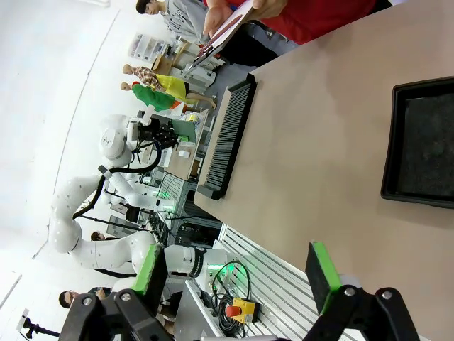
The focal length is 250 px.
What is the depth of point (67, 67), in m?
4.129
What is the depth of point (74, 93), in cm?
432.0
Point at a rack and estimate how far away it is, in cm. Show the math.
Position in the image: (227, 135)
Opposite edges: (209, 197), (248, 74)
Size in pixels = √((248 − 209)² + (197 − 74)²) = 129 px
Physical size ≈ 47.6 cm
Distance = focal length × physical size / size in pixels = 250 × 47.6 / 129 = 92.2 cm
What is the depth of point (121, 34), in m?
4.543
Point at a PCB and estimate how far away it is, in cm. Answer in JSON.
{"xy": [186, 129], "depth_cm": 98.5}
